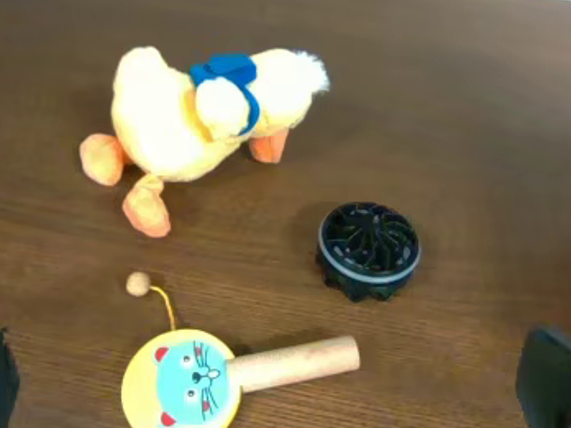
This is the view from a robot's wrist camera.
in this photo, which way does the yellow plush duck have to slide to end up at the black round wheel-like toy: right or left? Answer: right
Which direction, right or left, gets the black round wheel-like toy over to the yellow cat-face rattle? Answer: left
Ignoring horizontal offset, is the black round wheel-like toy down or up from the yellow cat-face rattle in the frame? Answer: up
